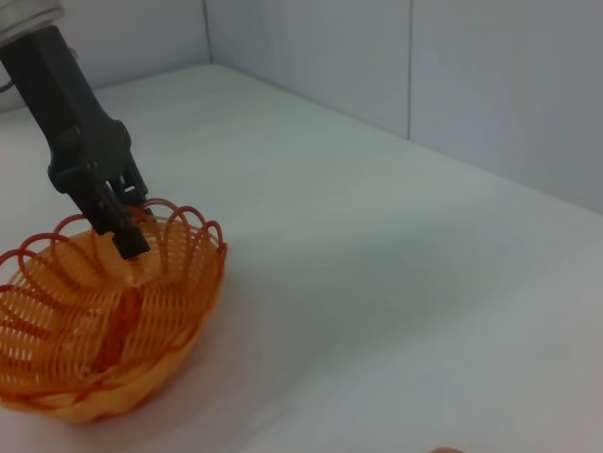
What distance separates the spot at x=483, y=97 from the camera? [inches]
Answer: 22.1in.
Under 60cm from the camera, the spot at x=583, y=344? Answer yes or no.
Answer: Yes.
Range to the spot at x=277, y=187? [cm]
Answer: 59.0cm.
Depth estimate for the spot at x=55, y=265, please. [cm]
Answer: 43.3cm.
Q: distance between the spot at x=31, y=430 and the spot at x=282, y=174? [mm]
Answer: 317mm.
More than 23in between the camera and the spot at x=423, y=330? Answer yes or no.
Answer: No.
